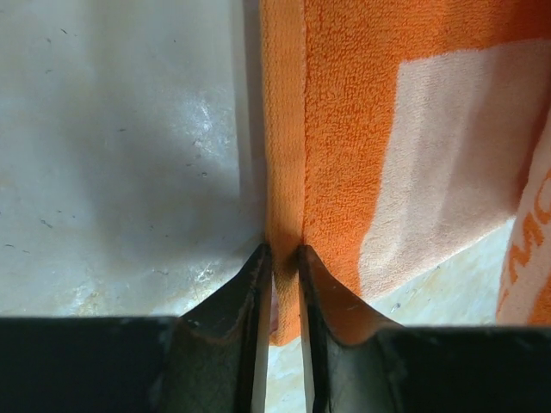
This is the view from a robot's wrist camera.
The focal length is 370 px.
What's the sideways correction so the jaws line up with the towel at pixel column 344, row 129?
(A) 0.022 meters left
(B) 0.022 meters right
(B)
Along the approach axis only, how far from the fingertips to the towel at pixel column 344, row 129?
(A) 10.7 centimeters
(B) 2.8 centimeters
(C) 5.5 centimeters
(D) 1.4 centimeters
(B)
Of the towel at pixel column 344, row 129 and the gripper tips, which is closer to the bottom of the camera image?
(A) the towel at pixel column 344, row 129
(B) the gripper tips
(B)
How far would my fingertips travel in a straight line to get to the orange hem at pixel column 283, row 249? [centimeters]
0.4 centimeters
